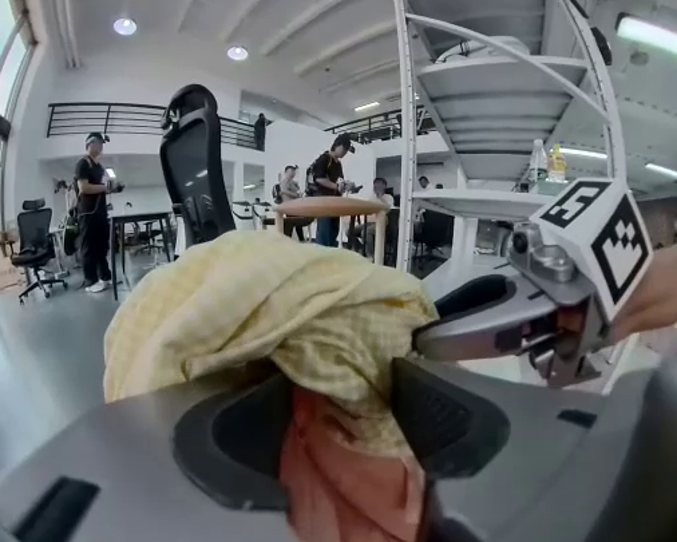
Query: Distance of the spot at pixel 286,123 from the lens? Reply in plain English.
Result: The range from the camera to the spot at pixel 286,123 is 493 cm.
Query: Let me know the depth of the spot at pixel 289,126. Reply in plain English.
Result: The spot at pixel 289,126 is at a depth of 488 cm.
Query: Find the depth of the spot at pixel 264,117. Reply in plain English.
Result: Seen from the camera, the spot at pixel 264,117 lies at a depth of 544 cm.
Query: Check whether the distance from the camera to the spot at pixel 478,155 is below 60 cm.
Result: nope
